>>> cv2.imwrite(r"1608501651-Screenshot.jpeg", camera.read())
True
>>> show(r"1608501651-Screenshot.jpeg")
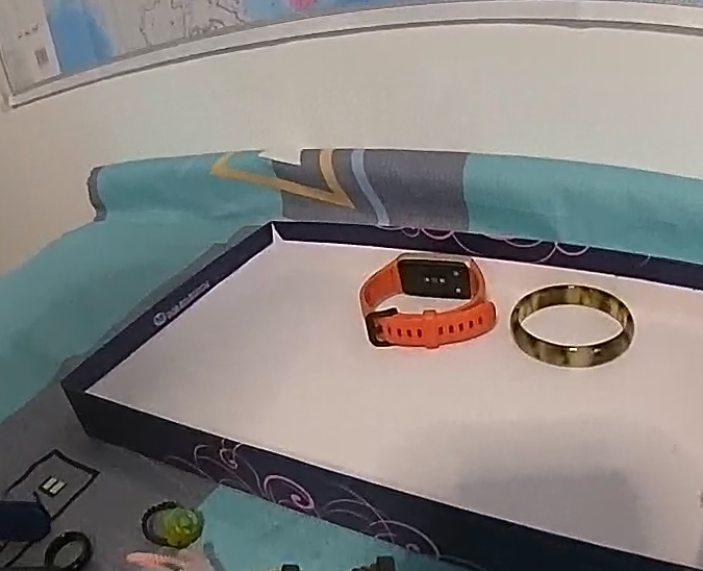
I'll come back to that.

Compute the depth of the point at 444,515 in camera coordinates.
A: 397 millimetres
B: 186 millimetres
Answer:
B: 186 millimetres
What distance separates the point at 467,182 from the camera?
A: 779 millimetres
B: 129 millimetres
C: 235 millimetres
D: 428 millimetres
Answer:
D: 428 millimetres
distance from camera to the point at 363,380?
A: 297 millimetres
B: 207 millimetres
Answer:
A: 297 millimetres
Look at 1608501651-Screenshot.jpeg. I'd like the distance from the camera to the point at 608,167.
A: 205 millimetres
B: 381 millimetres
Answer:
B: 381 millimetres
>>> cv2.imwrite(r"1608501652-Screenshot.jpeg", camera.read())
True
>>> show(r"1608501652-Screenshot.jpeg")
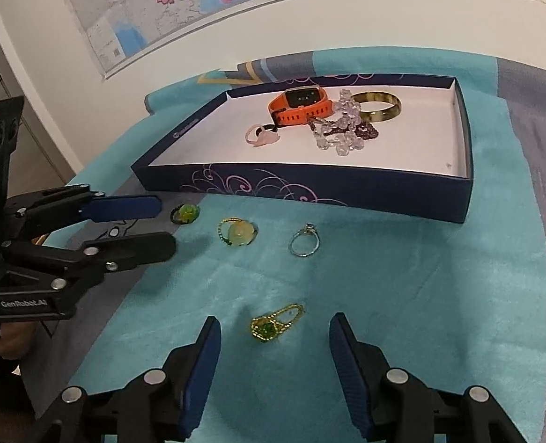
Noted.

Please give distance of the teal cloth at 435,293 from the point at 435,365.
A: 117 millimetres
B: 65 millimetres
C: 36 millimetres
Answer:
C: 36 millimetres
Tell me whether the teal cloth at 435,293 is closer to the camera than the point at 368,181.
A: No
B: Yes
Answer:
B: Yes
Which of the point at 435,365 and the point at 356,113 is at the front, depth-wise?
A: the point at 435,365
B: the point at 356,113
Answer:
A: the point at 435,365
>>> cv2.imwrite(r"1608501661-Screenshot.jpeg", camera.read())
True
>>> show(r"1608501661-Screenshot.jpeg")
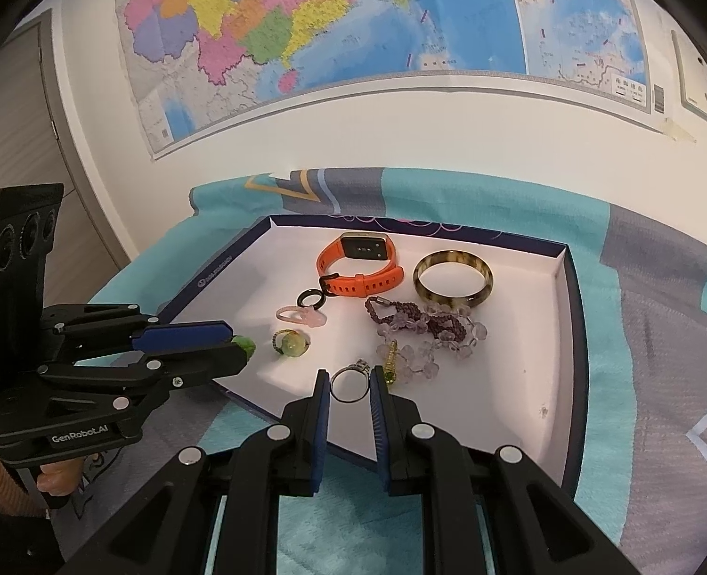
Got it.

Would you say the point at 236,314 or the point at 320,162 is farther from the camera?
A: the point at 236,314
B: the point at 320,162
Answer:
B: the point at 320,162
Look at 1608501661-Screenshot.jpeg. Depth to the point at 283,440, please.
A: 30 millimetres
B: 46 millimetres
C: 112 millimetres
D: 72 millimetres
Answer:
D: 72 millimetres
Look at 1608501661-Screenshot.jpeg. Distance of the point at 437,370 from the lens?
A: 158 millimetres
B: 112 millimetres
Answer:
A: 158 millimetres
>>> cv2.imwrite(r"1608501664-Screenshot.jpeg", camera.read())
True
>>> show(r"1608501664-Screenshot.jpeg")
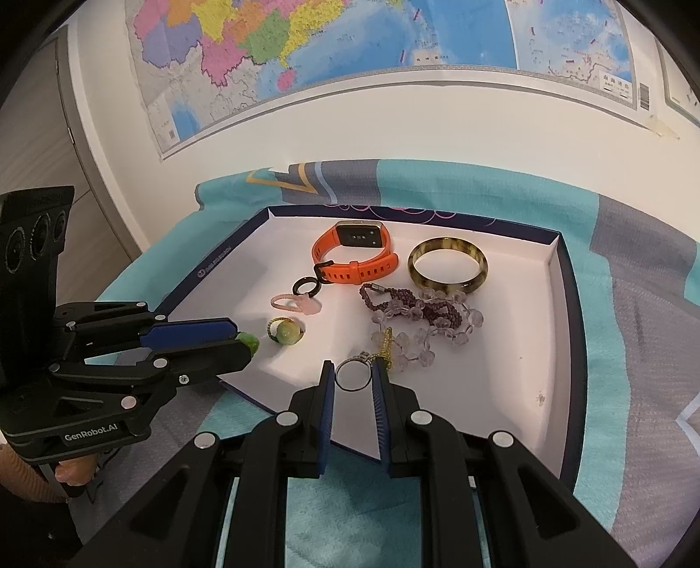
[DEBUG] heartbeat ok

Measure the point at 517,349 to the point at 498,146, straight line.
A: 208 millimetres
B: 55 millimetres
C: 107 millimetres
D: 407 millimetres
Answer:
A: 208 millimetres
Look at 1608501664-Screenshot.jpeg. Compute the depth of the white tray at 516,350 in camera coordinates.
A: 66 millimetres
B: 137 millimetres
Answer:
B: 137 millimetres
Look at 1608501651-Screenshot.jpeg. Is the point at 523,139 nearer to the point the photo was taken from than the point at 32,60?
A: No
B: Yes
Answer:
B: Yes
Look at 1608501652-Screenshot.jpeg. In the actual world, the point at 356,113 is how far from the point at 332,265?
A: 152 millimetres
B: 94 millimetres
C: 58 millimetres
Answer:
A: 152 millimetres
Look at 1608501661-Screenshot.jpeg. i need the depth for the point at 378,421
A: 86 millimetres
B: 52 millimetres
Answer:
A: 86 millimetres
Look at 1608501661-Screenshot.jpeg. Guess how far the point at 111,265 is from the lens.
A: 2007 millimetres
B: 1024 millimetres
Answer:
B: 1024 millimetres
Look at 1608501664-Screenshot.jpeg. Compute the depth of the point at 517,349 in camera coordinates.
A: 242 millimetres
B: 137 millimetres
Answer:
B: 137 millimetres
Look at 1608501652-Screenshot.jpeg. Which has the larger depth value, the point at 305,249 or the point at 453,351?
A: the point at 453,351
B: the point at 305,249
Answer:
B: the point at 305,249
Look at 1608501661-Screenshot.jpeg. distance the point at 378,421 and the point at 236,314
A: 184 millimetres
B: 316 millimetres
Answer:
A: 184 millimetres
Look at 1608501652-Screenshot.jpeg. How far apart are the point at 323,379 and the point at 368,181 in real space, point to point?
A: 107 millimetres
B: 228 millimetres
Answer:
A: 107 millimetres
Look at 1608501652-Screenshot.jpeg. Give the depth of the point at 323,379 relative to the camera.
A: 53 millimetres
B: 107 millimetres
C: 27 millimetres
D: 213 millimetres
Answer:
B: 107 millimetres
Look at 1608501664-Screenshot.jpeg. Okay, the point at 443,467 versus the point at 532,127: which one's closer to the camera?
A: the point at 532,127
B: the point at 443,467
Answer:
B: the point at 443,467
